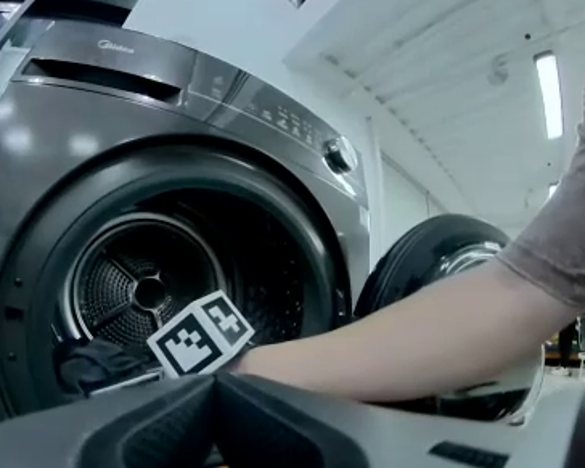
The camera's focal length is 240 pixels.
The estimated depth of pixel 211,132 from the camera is 0.259 m.
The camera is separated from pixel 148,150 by 0.218 m.
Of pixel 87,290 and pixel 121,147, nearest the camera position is pixel 121,147.
